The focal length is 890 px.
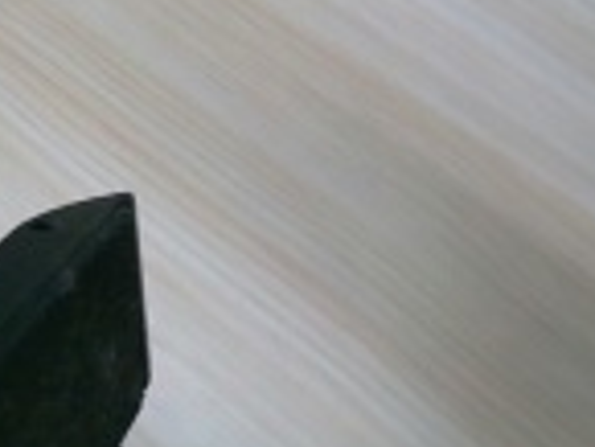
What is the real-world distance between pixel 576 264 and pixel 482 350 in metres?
0.023

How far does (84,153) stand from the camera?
0.185 m

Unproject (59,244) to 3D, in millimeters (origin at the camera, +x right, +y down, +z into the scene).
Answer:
(-22, 2, 87)

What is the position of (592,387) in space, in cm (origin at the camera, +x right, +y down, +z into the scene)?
(5.2, 2.9, 15.3)

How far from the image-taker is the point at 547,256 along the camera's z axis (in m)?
0.158

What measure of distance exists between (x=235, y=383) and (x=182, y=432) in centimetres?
1.4

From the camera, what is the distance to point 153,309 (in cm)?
17.7

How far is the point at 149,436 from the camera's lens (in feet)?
0.571

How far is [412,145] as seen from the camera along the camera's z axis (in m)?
0.167

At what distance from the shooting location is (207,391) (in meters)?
0.172

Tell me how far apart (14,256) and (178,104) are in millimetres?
99

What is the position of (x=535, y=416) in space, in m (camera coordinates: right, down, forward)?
(0.043, 0.034, 0.155)

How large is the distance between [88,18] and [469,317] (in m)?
0.099

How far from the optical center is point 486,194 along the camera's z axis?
162mm

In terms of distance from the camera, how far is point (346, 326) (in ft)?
0.545

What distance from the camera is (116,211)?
0.094m

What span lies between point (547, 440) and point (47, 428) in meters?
0.102
